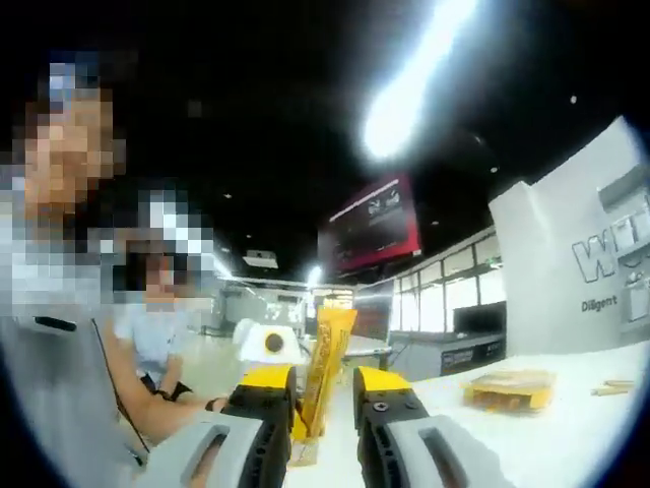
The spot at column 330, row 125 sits 70.6 inches from the camera.
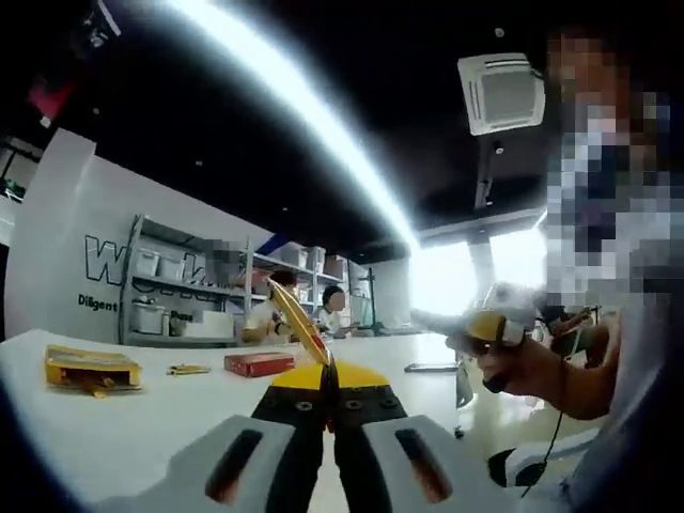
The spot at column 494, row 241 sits 168.1 inches from the camera.
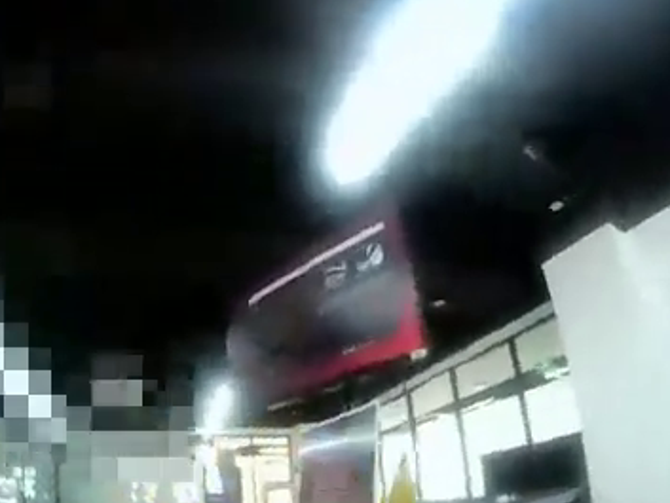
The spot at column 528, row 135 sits 90.5 inches from the camera.
